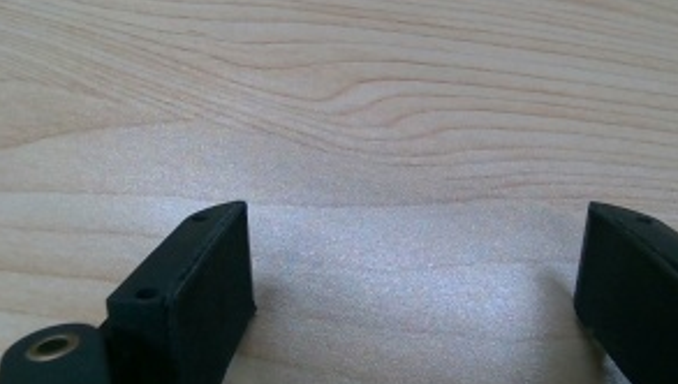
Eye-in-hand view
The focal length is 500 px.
Q1. Estimate depth: the surface at 605,239. Answer in centimetres. Number only.
A1. 7.7

Q2. Tell me how far into the scene the surface at 649,174 sits, measured from the camera. Answer in centimetres. Number only.
A2. 11.5

Q3. I want the one farther from the camera, the surface at 392,123 or the surface at 653,375.
A3. surface at 392,123

